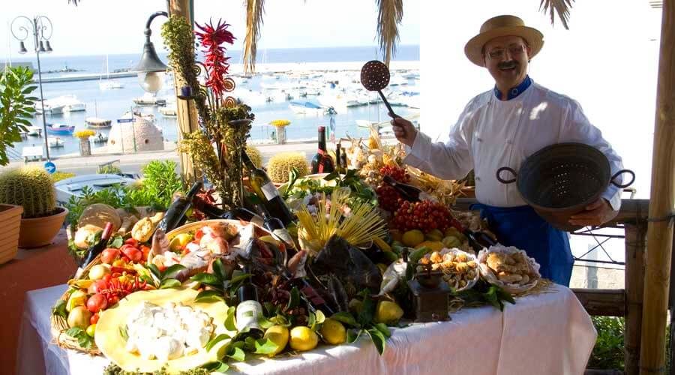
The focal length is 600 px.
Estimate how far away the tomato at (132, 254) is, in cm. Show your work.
Endpoints: (124, 246), (140, 260)
Real size ≈ 7.8 cm
Size in pixels = √((140 - 124)² + (260 - 246)²) = 21 px
Distance from the camera = focal length × real size / size in pixels = 600 × 7.8 / 21 = 222.9 cm
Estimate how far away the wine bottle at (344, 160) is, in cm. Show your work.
Endpoints: (343, 147), (344, 171)
Real size ≈ 14.3 cm
Size in pixels = √((344 - 343)² + (171 - 147)²) = 24 px
Distance from the camera = focal length × real size / size in pixels = 600 × 14.3 / 24 = 357.5 cm
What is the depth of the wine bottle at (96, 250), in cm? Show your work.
Endpoints: (113, 224), (74, 278)
Real size ≈ 24.4 cm
Size in pixels = √((113 - 74)² + (278 - 224)²) = 67 px
Distance from the camera = focal length × real size / size in pixels = 600 × 24.4 / 67 = 218.5 cm
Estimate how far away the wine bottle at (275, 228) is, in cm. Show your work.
Endpoints: (258, 207), (294, 242)
Real size ≈ 18.1 cm
Size in pixels = √((294 - 258)² + (242 - 207)²) = 50 px
Distance from the camera = focal length × real size / size in pixels = 600 × 18.1 / 50 = 217.2 cm
